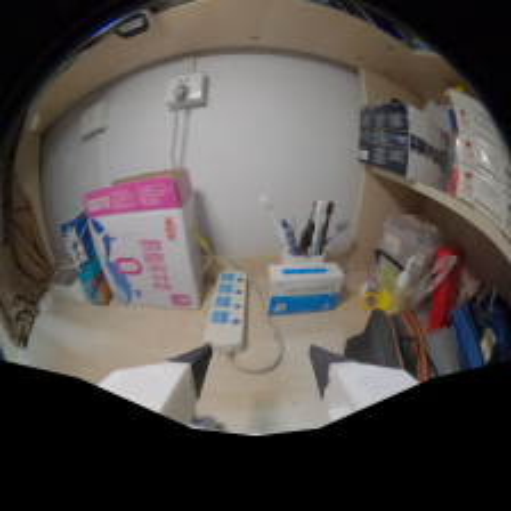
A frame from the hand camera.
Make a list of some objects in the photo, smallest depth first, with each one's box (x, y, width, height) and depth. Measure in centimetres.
1. dark gray pouch: [344, 308, 85, 75]; 21.0 cm
2. clear plastic container: [379, 214, 61, 67]; 32.7 cm
3. toothbrush: [258, 194, 29, 52]; 33.0 cm
4. white power strip: [203, 269, 43, 85]; 33.1 cm
5. pink and white carton: [84, 171, 119, 137]; 33.6 cm
6. blue and white box: [269, 262, 75, 53]; 36.4 cm
7. pen: [299, 203, 18, 53]; 37.9 cm
8. white pen holder: [281, 249, 45, 16]; 39.5 cm
9. yellow tape roll: [358, 292, 21, 18]; 39.9 cm

